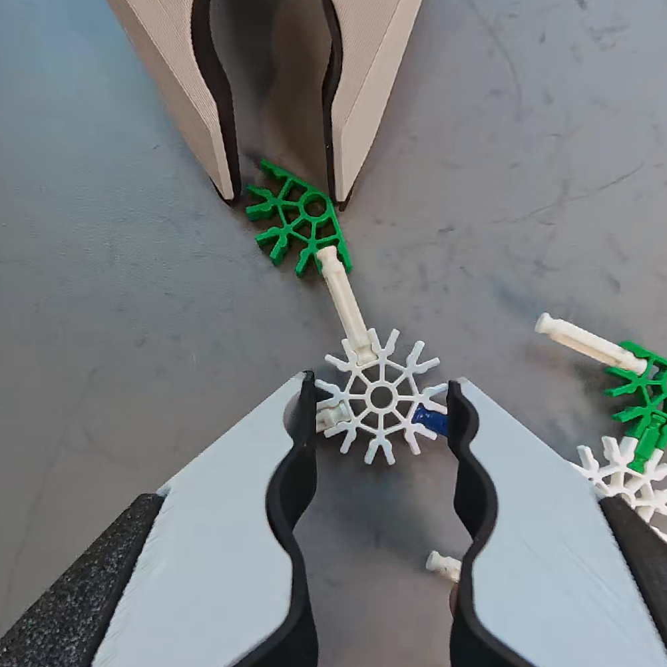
**Say how far the spot at 206,654 is from the spot at 385,233. Report lengths in cm. Roughly is fine.**
13 cm

**Which is farther away in this picture, the spot at 206,654 or the spot at 582,153?**
the spot at 582,153

**Judging from the image, how far is the spot at 554,118 from the spot at 182,283? Report lengths in cm. Roughly is fine.**
12 cm

**How much distance separates the camera from the spot at 320,5? Report lengths in cm. Roughly is fine.**
18 cm

**the depth at the spot at 182,283? Report lengths in cm. Roughly is fine.**
16 cm

**So how far away from us is the spot at 385,233 in this picture? Report lengths in cm. Roughly is fine.**
17 cm

